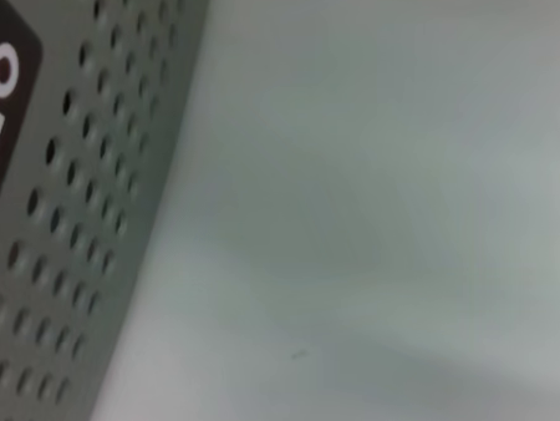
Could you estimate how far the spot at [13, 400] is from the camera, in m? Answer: 0.146 meters.
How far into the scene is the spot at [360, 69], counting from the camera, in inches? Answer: 8.9 inches.
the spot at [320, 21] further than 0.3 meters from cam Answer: No.
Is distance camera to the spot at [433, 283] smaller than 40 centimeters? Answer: Yes.
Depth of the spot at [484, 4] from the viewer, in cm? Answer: 23.0 centimeters.
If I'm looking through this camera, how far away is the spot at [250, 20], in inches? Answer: 9.3 inches.
